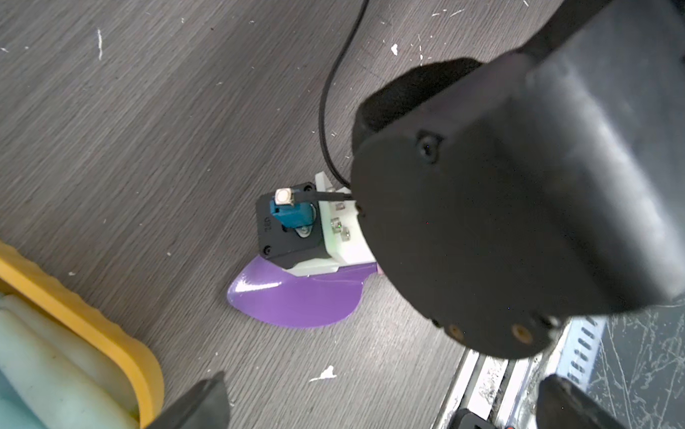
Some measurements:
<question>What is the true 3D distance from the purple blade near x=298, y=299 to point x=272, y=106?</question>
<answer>About 14.9 cm</answer>
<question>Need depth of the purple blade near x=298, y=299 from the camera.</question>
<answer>About 25.7 cm</answer>
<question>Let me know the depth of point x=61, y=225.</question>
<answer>About 24.9 cm</answer>
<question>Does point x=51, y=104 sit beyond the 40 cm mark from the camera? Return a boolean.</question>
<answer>False</answer>
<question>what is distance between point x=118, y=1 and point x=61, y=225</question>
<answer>About 16.6 cm</answer>
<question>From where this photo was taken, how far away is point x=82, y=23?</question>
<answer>About 27.2 cm</answer>
